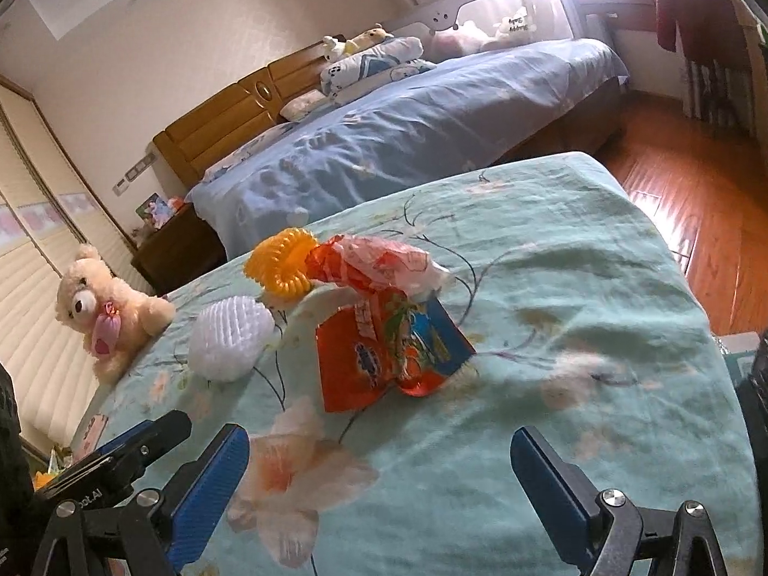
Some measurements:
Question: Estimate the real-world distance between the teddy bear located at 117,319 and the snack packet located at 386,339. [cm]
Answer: 46.1 centimeters

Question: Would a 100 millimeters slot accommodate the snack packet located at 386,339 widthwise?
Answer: Yes

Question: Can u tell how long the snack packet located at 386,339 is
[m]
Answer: 0.081 meters

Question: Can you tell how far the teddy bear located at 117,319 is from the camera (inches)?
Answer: 15.8 inches

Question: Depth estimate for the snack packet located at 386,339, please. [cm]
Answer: 17.9 centimeters

